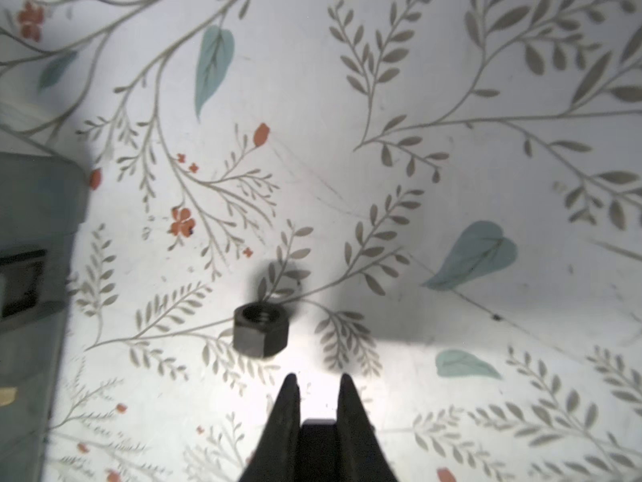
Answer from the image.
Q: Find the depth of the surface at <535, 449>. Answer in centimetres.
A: 10.3
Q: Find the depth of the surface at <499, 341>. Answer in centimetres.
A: 9.9
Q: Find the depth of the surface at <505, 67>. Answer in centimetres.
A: 8.4
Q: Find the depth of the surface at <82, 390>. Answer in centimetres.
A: 15.1
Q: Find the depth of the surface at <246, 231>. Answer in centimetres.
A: 11.3
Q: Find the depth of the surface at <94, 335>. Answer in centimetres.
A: 14.2
